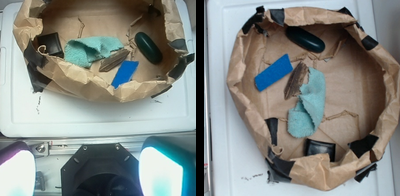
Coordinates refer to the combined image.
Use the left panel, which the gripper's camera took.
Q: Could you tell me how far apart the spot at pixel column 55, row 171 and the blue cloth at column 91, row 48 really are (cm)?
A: 24.7
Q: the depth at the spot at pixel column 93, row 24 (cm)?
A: 30.2
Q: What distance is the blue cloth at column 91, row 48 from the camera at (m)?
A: 0.266
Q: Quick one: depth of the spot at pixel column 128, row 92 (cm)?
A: 20.0
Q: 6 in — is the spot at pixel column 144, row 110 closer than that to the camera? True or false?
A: false
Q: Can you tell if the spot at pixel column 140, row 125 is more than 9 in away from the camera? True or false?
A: true
